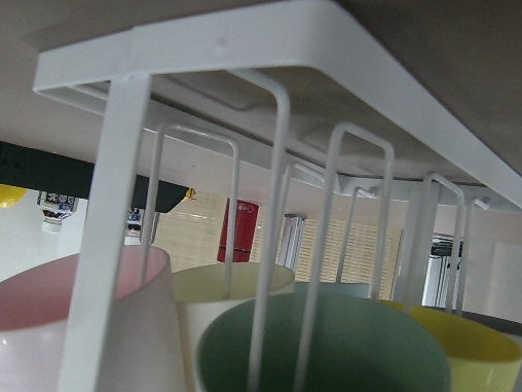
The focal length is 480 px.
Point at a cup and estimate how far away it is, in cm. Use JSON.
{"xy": [377, 378], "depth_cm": 17.4}
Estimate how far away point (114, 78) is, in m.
0.144
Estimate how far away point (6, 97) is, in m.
0.270
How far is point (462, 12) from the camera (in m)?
0.098
